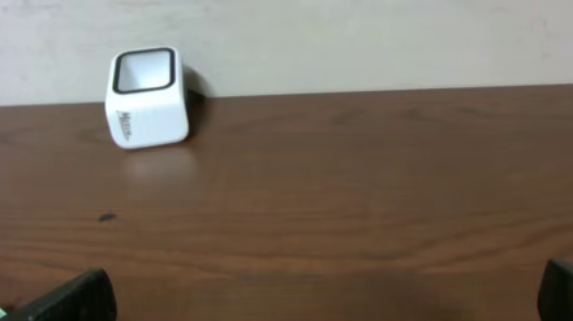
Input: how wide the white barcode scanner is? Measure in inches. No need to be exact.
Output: It measures about 3 inches.
